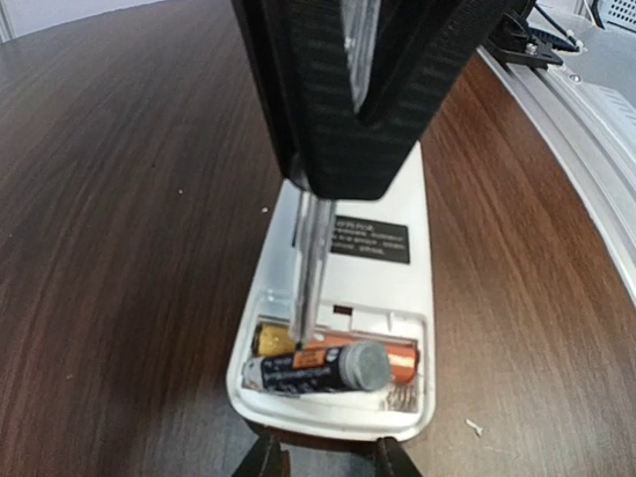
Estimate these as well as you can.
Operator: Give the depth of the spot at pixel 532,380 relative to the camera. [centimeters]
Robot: The spot at pixel 532,380 sits about 10.7 centimeters away.
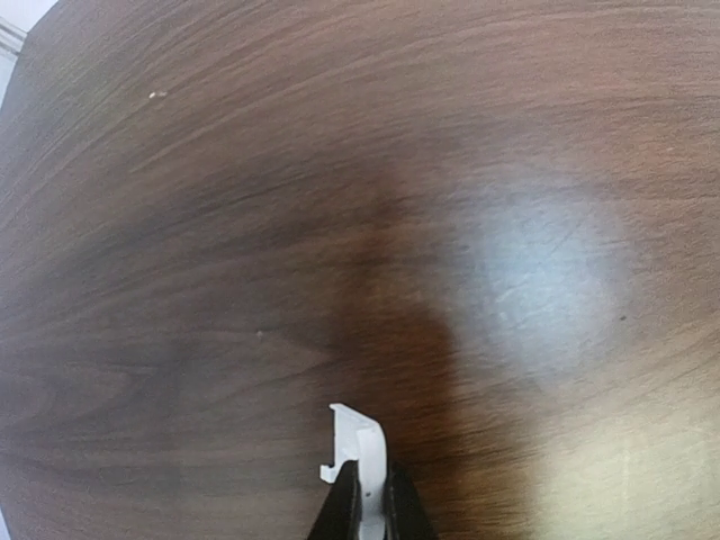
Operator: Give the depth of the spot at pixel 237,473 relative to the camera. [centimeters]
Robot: The spot at pixel 237,473 sits about 12.1 centimeters away.
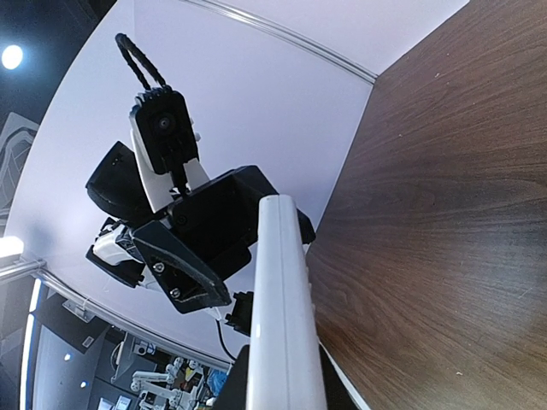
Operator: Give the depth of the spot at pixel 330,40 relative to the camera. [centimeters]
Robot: The spot at pixel 330,40 sits about 79.7 centimeters away.
